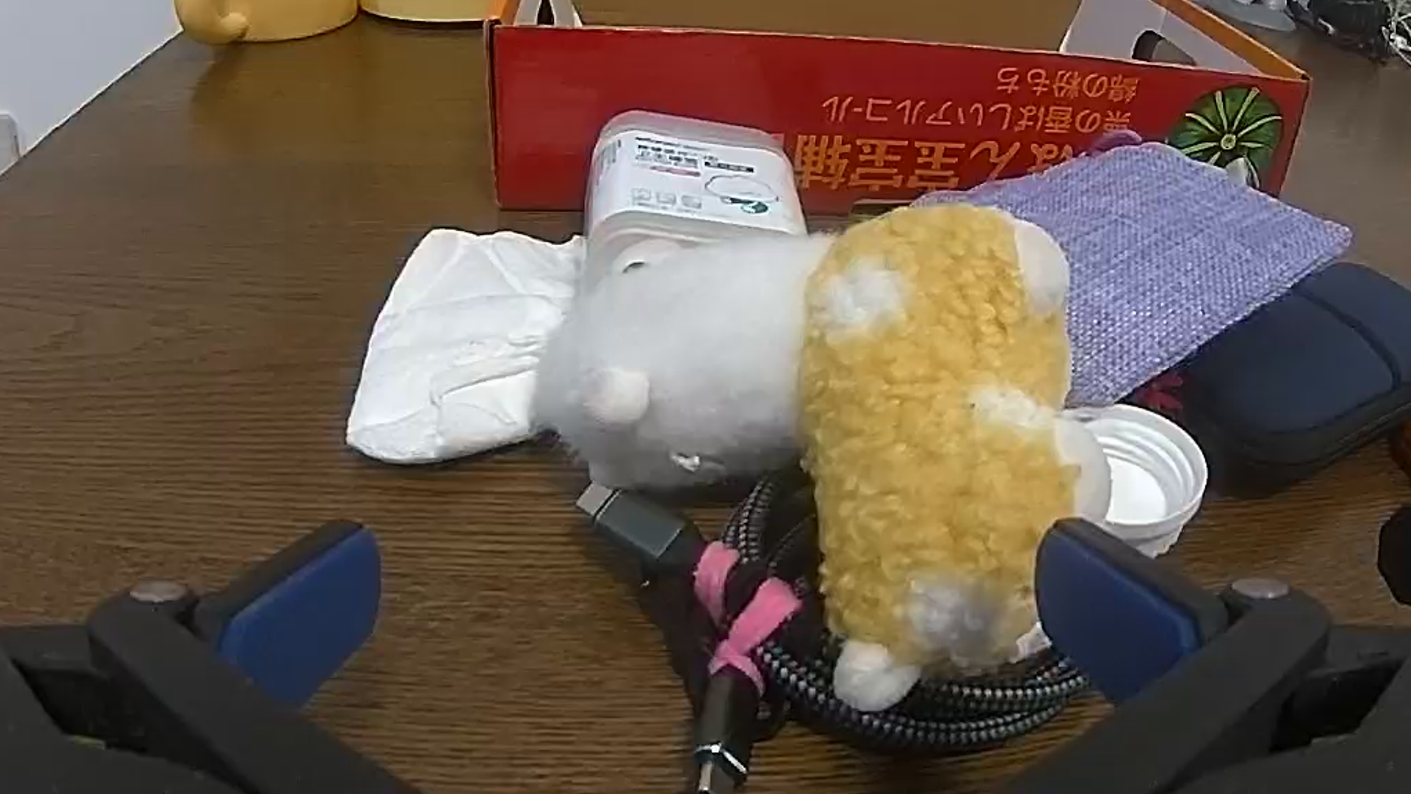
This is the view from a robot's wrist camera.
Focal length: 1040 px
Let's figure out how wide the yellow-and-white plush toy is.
About 5.3 cm.
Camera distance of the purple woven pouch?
About 25.2 cm.
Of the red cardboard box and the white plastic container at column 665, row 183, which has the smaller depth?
The white plastic container.
